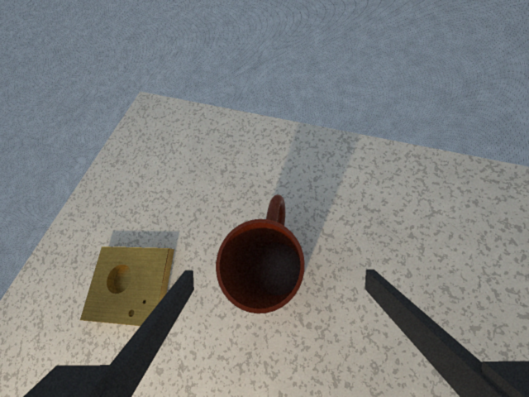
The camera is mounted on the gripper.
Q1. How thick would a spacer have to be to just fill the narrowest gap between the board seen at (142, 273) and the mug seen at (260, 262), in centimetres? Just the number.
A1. 10.7

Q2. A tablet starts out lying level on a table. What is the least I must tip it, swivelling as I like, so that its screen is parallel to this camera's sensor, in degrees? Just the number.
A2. 22

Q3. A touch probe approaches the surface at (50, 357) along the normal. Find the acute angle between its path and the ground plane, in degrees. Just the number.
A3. 90

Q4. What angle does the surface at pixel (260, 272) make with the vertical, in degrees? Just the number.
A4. 90

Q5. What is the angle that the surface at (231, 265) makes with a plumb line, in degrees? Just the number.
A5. 0

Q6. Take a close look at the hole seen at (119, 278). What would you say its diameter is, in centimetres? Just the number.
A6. 3.6

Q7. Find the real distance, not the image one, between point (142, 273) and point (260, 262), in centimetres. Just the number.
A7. 15.3

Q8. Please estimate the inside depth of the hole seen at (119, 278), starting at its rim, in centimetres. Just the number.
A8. 1.2

